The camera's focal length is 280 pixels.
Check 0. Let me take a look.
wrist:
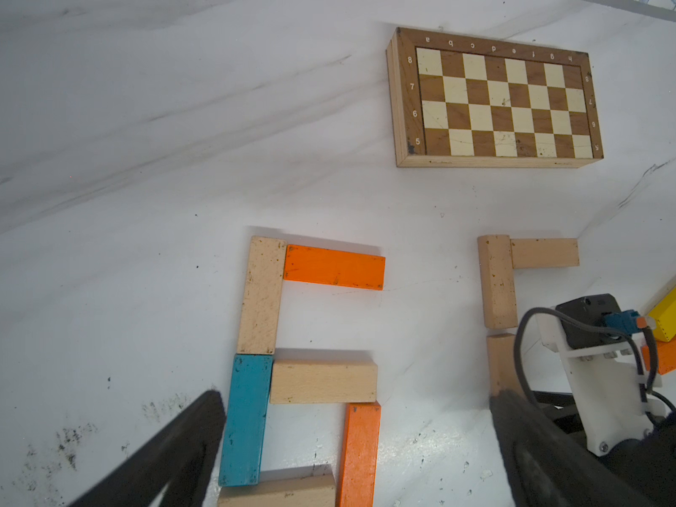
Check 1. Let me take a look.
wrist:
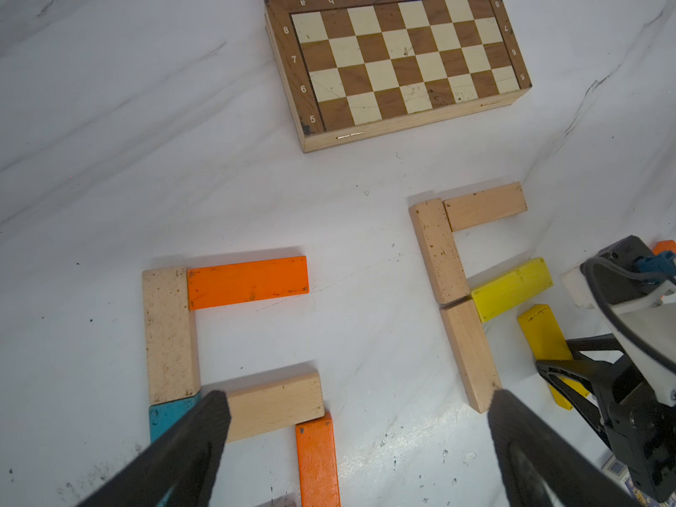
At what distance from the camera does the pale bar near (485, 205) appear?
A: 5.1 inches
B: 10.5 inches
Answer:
B
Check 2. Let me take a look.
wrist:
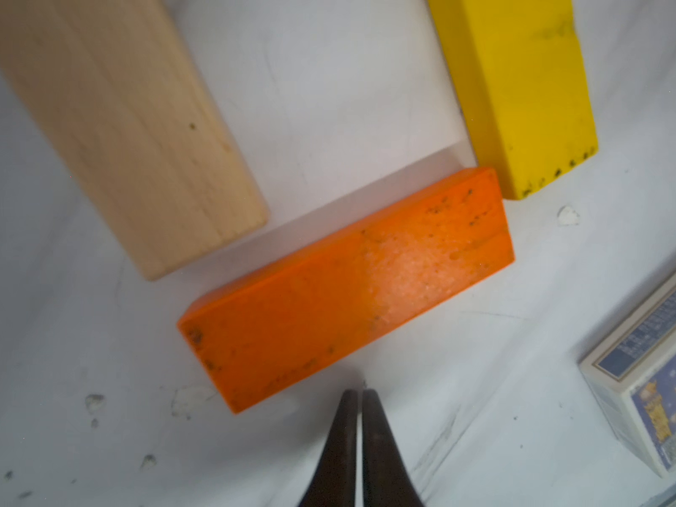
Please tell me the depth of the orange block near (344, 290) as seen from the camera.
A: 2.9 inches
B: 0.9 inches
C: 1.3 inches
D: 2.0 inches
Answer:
A
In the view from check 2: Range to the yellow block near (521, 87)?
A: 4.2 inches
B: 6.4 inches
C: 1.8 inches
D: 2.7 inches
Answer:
D
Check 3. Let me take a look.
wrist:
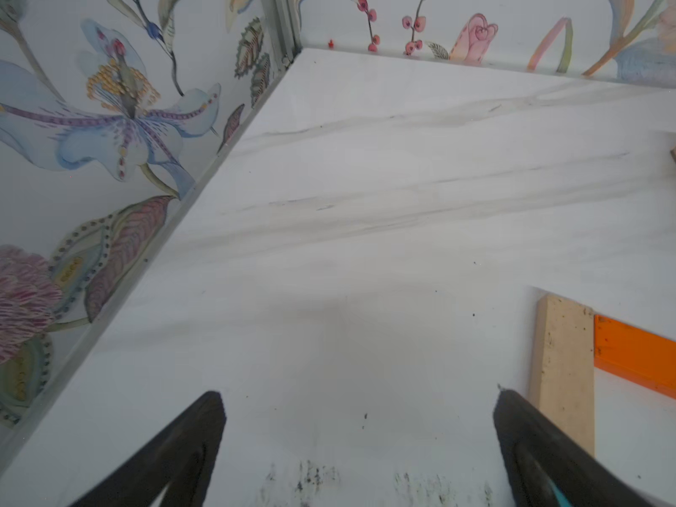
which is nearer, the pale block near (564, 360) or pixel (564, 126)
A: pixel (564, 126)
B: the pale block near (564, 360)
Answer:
B
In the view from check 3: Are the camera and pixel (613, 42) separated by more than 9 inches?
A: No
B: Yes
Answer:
B
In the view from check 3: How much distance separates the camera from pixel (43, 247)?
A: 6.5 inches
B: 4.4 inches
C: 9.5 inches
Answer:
C
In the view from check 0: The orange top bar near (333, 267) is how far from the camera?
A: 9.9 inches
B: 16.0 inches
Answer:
A
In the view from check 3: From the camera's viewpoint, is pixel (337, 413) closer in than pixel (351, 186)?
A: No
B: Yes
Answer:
B
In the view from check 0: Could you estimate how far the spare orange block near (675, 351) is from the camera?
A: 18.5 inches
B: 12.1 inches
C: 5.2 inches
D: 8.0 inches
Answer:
B
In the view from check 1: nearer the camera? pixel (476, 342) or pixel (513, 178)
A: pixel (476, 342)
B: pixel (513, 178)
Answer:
A
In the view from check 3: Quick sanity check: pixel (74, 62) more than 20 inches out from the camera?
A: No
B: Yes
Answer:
A
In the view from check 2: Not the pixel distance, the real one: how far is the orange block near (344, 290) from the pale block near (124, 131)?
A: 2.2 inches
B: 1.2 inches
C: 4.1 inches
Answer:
A
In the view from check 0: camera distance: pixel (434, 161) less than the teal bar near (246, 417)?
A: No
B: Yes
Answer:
A
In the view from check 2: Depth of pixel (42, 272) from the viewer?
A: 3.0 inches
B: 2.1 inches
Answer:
A
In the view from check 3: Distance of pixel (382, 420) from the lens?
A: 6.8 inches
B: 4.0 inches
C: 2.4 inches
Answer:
A
